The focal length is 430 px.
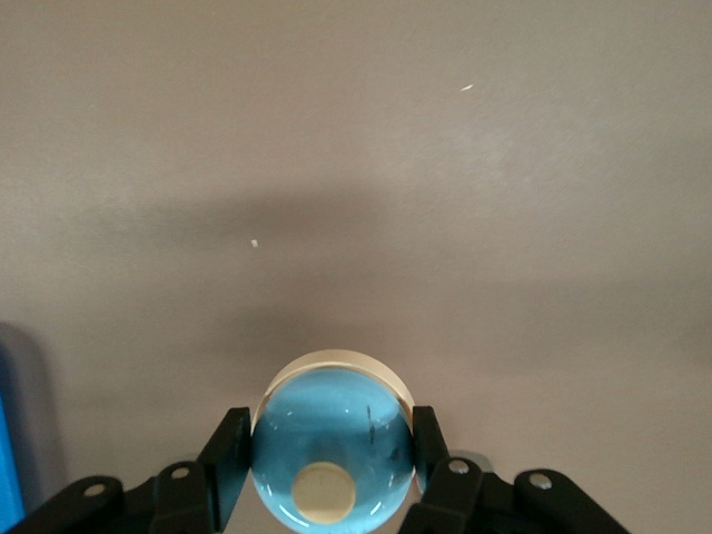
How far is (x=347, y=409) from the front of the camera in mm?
140

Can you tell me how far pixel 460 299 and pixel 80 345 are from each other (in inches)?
10.74

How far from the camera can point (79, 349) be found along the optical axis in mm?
311

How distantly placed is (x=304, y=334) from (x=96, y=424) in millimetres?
177

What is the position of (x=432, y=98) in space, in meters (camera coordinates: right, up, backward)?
(0.046, 0.106, -0.266)

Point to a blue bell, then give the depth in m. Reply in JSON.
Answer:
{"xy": [330, 460], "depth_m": 0.133}

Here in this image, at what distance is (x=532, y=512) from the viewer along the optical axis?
9.8 cm

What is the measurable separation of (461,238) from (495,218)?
0.03 m

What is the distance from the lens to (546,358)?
0.29 meters

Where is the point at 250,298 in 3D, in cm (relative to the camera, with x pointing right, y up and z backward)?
(-7.4, -2.1, -29.7)

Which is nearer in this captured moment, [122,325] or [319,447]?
[319,447]

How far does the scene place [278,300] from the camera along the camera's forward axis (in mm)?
296

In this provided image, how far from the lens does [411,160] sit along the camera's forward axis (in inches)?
10.77

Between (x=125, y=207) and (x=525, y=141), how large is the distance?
10.47 inches

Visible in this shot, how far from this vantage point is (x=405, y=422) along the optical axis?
147 millimetres

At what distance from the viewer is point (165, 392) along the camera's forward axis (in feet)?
1.03

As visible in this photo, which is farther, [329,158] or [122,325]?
[122,325]

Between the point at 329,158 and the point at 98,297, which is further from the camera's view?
the point at 98,297
